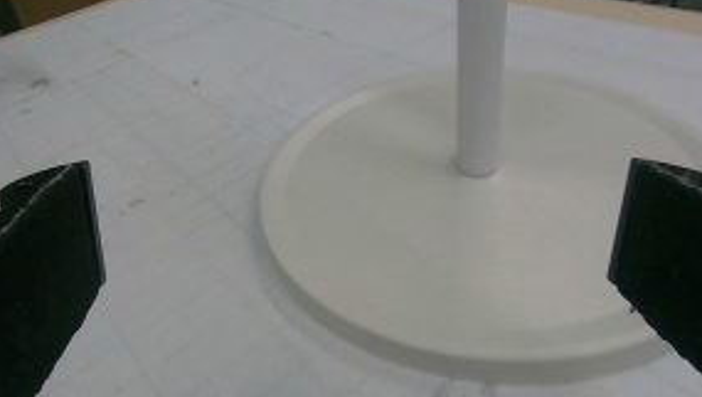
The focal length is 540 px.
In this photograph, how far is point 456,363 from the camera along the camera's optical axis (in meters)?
0.182

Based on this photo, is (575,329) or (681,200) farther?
(575,329)

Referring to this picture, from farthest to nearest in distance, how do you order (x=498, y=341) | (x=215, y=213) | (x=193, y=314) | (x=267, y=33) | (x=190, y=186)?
(x=267, y=33) → (x=190, y=186) → (x=215, y=213) → (x=193, y=314) → (x=498, y=341)

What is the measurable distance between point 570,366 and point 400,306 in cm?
5.6

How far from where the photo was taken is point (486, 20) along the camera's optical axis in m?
0.208

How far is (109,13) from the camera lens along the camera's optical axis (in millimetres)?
582

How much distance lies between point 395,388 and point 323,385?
2.4 centimetres

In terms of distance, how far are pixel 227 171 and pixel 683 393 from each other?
0.724 ft

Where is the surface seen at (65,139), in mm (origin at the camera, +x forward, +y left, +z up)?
(352, 199, 41)

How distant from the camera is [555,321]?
0.184m

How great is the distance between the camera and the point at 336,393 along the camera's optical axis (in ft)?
0.609

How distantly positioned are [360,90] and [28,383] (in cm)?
28.1

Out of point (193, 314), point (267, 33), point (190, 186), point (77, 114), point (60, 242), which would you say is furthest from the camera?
point (267, 33)

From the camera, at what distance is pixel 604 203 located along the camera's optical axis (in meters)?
0.227

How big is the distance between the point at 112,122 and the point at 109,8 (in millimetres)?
310

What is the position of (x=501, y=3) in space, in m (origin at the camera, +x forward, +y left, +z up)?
(0.205, -0.057, 0.074)

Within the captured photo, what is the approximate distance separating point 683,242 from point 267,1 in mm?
518

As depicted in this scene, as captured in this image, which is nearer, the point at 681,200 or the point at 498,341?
the point at 681,200

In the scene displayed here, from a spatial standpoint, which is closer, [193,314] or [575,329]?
[575,329]

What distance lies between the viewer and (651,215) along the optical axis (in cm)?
8.8

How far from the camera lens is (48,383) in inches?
7.78

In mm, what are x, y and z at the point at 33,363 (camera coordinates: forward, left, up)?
(67, 41, -22)

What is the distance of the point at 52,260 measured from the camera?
7.2 cm
